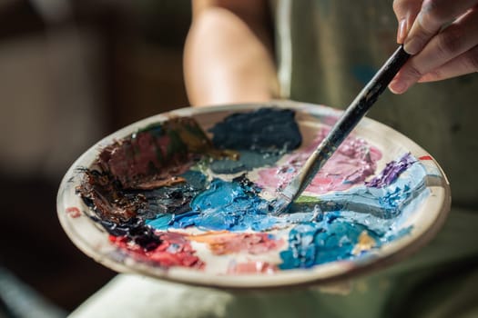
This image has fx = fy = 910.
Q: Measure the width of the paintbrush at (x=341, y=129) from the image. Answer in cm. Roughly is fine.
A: Approximately 1 cm.
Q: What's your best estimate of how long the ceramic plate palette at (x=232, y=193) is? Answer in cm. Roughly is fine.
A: Approximately 25 cm.
